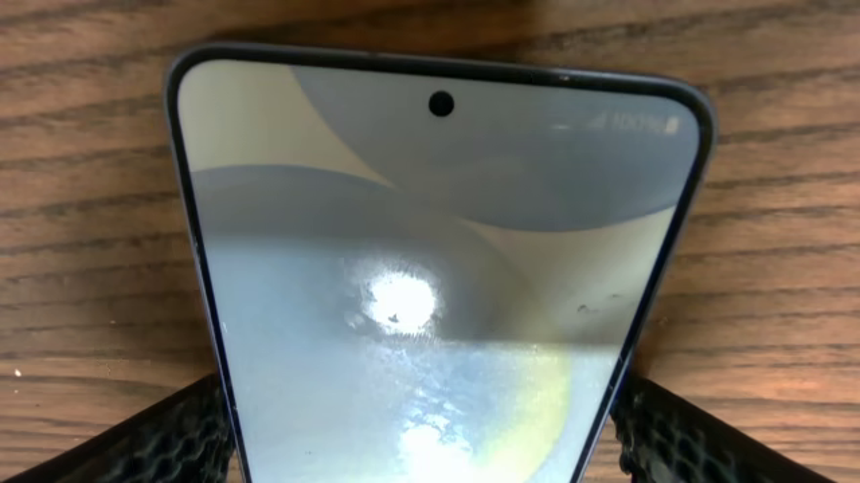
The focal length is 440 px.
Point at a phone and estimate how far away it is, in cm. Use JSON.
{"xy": [437, 201], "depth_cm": 6.9}
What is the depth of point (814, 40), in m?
0.06
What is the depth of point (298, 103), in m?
0.06
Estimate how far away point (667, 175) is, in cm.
6.8
